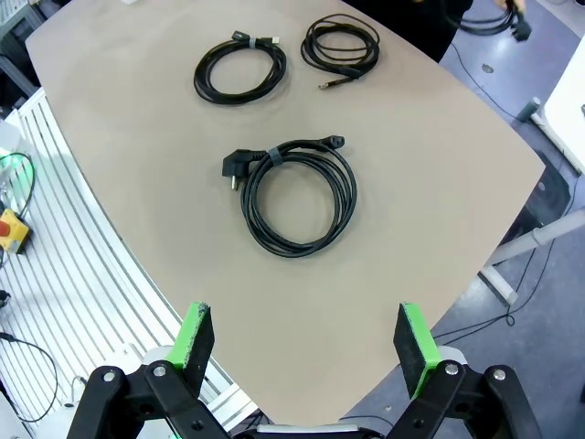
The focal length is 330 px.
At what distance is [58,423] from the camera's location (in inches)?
11.46

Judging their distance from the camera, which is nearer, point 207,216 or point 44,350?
point 207,216

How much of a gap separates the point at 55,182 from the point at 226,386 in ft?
2.015

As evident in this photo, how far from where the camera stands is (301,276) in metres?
0.422

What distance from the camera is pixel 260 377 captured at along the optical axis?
1.268 ft

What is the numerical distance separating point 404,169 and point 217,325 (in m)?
0.340

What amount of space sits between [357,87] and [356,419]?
1.199 m

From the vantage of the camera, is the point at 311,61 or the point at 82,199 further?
the point at 82,199

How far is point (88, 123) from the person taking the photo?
503 mm

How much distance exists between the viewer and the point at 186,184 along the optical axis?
0.461 m

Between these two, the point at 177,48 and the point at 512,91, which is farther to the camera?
the point at 512,91

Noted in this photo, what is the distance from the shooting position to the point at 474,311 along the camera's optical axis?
125.2 cm

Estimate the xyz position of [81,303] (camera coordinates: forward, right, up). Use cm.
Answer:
(56.4, -43.6, -15.7)

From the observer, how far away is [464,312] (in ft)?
4.115

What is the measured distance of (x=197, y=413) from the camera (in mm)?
76

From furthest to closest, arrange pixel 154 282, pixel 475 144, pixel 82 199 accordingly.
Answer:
pixel 82 199 → pixel 475 144 → pixel 154 282

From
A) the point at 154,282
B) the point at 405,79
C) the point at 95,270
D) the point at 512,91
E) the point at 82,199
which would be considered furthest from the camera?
the point at 512,91

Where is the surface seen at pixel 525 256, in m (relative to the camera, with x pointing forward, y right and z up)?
(1.301, 1.113, -0.143)

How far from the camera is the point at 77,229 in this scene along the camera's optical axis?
60.9 cm

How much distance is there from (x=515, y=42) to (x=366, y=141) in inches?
88.99

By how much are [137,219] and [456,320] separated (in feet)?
4.232

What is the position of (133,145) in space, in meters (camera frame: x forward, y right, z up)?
(0.484, -0.262, 0.133)

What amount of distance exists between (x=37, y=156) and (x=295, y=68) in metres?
0.710
